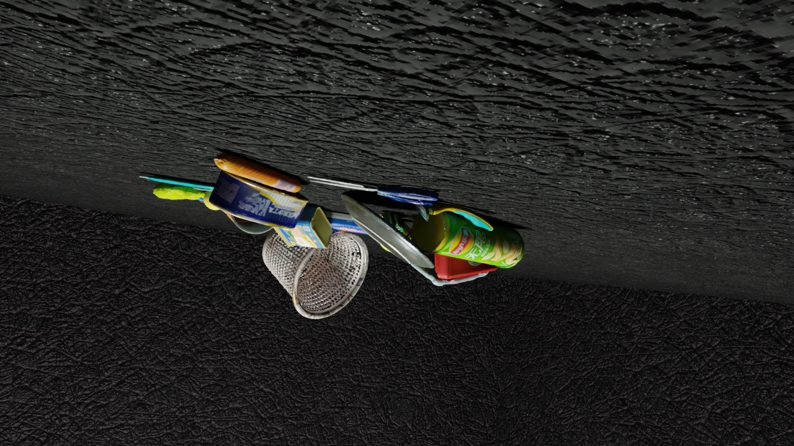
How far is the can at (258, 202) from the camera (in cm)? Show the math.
Edges: (213, 189), (300, 216)
Actual size across the line of sight ≈ 12.3 cm
Apparent size = sqrt((300 - 213)^2 + (216 - 189)^2) = 91 px
Focal length ≈ 570 px
Distance = focal length * actual size / apparent size = 570 * 12.3 / 91 = 77.0 cm
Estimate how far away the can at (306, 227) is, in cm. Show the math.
Edges: (273, 228), (332, 228)
Actual size across the line of sight ≈ 11.4 cm
Apparent size = 332 - 273 = 59 px
Distance = focal length * actual size / apparent size = 570 * 11.4 / 59 = 110.1 cm
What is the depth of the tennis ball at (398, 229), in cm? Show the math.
Edges: (390, 219), (390, 252)
Actual size across the line of sight ≈ 6.5 cm
Apparent size = 252 - 219 = 33 px
Distance = focal length * actual size / apparent size = 570 * 6.5 / 33 = 112.3 cm
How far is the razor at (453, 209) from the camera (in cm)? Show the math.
Edges: (417, 207), (489, 223)
Actual size across the line of sight ≈ 10.5 cm
Apparent size = sqrt((489 - 417)^2 + (223 - 207)^2) = 74 px
Distance = focal length * actual size / apparent size = 570 * 10.5 / 74 = 80.9 cm
